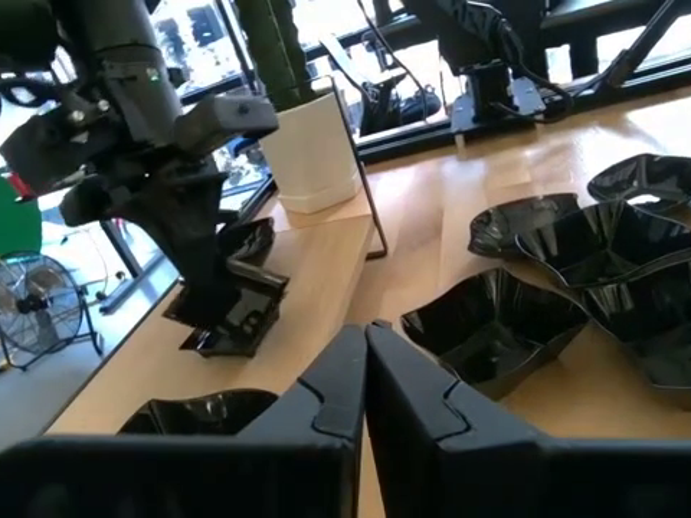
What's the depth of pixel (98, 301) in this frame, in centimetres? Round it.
Roughly 262 cm.

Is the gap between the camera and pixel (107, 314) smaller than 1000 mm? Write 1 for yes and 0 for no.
0

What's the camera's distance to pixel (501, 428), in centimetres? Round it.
Roughly 6 cm.

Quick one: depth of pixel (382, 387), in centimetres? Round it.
Roughly 8 cm.

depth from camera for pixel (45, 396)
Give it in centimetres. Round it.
Roughly 189 cm.

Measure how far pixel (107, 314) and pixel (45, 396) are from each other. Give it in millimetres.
Roughly 610 mm.

